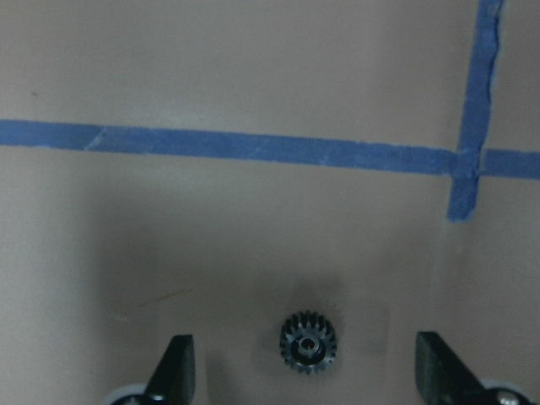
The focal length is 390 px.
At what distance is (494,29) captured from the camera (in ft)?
0.442

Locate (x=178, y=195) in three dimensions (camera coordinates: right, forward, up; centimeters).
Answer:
(-3.6, 15.2, 0.3)

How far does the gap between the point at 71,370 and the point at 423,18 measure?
197 millimetres

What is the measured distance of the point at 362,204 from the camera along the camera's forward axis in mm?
148

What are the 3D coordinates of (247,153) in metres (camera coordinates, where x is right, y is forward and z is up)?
(-0.009, 0.147, 0.019)

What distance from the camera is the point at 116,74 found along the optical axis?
14.6 centimetres

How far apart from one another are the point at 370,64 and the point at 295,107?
0.030 m

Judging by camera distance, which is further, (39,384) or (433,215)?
(39,384)

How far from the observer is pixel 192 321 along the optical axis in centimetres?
16.0

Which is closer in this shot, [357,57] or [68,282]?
[357,57]

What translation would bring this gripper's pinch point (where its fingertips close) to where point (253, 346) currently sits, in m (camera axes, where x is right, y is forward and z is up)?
(-0.020, 0.001, -0.001)

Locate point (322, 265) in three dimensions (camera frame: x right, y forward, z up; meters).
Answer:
(0.020, 0.153, -0.024)

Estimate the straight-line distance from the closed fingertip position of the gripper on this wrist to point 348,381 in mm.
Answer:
25

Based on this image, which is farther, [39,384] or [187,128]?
[39,384]

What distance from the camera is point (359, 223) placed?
149 millimetres

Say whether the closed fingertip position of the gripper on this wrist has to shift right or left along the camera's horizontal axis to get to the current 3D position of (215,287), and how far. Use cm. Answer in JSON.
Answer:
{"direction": "left", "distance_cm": 3.5}

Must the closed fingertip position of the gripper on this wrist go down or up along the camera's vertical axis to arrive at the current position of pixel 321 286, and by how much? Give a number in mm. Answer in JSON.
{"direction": "up", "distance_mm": 25}

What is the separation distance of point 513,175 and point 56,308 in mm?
187

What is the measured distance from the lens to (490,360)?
15.5 cm

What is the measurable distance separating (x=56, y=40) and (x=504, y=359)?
21.2 centimetres

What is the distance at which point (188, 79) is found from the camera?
144 mm

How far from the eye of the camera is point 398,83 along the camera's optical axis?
0.140 meters

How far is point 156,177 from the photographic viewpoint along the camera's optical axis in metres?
0.151

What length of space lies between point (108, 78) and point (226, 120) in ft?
0.154

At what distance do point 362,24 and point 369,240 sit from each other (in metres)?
0.079
